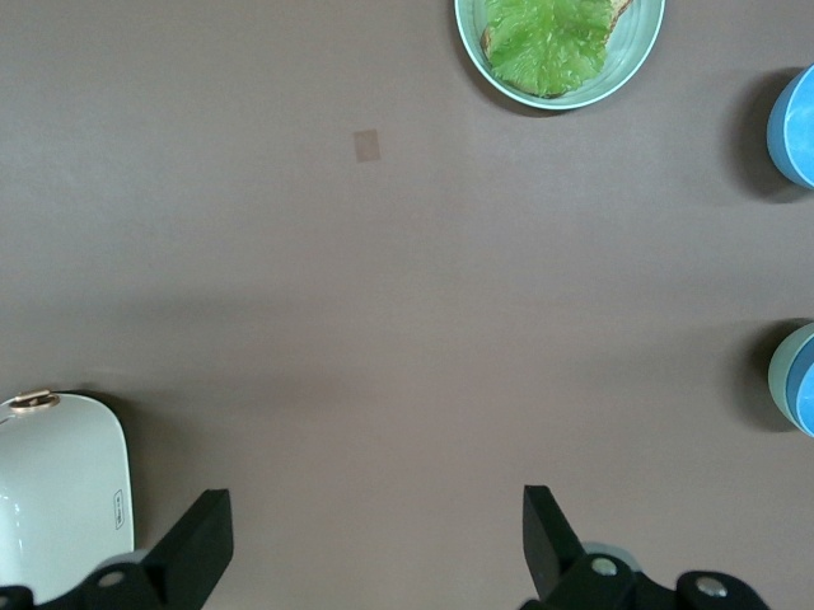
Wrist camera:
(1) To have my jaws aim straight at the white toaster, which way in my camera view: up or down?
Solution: down
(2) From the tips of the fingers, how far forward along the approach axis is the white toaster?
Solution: 25.2 cm
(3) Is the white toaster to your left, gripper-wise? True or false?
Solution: true
